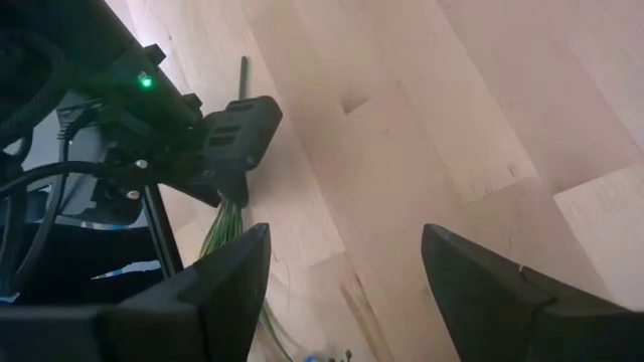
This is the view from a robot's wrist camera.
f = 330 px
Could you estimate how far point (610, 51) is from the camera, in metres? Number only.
0.179
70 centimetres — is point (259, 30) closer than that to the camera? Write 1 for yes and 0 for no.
1
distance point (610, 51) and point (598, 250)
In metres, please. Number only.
0.112
